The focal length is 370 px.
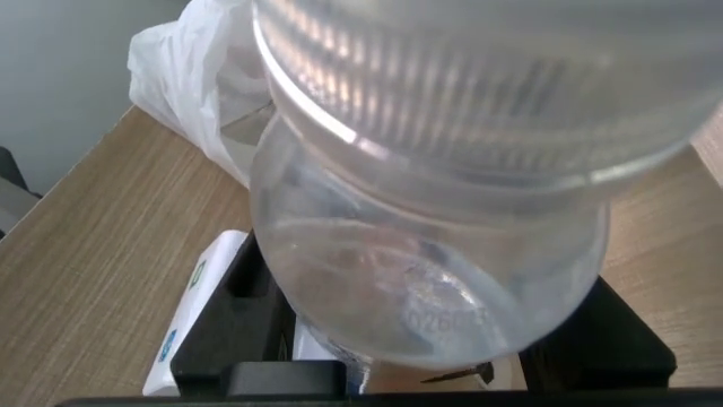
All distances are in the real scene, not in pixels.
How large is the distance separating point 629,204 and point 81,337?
19.43 inches

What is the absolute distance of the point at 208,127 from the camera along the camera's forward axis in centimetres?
24.9

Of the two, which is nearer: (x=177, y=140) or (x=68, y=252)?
(x=68, y=252)

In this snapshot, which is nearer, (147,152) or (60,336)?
(60,336)

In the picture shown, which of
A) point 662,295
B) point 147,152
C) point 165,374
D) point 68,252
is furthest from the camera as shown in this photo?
point 662,295

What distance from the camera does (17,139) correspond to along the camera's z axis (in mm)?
847

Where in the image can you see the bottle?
(440, 193)

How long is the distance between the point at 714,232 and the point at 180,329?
432 mm

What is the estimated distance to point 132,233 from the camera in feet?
0.83

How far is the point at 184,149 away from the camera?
1.005 feet

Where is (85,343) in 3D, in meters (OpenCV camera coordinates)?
(-0.159, 0.081, 0.212)

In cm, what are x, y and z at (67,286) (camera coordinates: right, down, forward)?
(-17.6, 5.0, 22.0)

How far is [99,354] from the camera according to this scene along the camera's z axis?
8.39 inches

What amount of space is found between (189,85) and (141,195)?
0.289ft

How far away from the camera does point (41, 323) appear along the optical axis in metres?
0.21

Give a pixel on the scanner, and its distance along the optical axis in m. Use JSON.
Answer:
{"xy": [215, 328], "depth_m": 0.074}

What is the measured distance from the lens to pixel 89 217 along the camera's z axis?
9.63 inches

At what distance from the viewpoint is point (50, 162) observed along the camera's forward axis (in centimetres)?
87.8

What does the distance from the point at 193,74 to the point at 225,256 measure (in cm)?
13.9
